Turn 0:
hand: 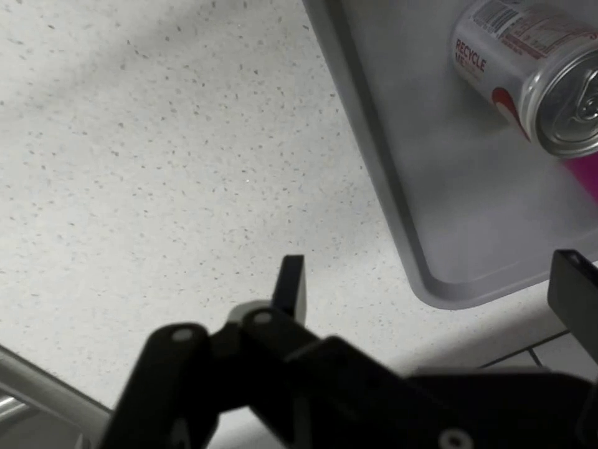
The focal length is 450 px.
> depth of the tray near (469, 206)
35 cm from the camera.
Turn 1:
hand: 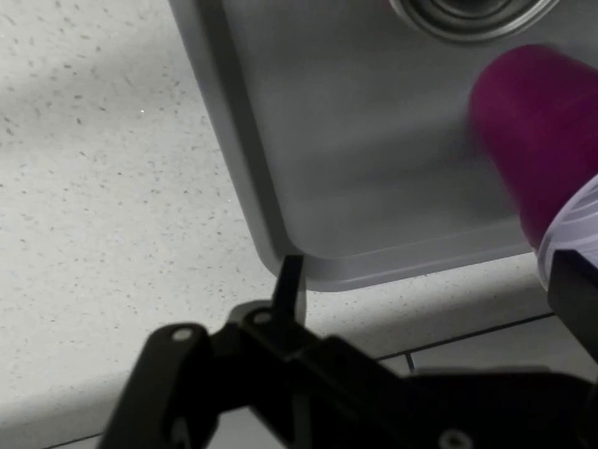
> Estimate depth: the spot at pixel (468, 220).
Close to 32 cm.
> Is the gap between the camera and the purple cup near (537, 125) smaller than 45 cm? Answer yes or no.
Yes.
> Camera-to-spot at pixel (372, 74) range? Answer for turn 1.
About 24 cm from the camera.
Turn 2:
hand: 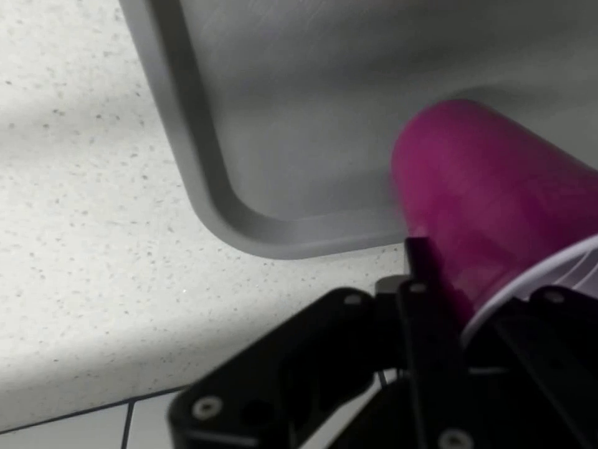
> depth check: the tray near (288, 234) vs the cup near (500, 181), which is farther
The tray is further away.
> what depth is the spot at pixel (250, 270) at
I'd say 31 cm.
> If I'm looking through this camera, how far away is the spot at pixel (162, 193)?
Around 26 cm.
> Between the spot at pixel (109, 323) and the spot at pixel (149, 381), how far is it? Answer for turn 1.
It comes to 29 cm.
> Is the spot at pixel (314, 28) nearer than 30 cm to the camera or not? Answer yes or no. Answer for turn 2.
Yes.
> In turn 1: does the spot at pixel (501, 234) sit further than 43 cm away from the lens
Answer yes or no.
No.
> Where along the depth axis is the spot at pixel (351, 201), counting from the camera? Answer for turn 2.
28 cm, roughly.
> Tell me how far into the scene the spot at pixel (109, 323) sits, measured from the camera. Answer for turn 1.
It's roughly 36 cm from the lens.
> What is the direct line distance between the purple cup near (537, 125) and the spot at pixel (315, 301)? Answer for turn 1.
Estimated: 22 cm.
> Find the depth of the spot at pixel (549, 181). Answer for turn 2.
12 cm.
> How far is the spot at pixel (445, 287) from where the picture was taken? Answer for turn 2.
Estimated at 13 cm.
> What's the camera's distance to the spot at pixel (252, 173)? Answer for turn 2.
About 26 cm.
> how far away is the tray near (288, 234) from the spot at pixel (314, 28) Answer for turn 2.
Close to 12 cm.
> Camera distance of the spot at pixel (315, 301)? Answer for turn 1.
Roughly 36 cm from the viewpoint.
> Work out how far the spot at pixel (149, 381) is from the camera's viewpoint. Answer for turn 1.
Around 9 cm.
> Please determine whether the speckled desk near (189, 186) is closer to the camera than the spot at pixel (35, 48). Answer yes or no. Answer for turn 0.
No.
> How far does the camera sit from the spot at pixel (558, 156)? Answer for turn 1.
Depth: 17 cm.
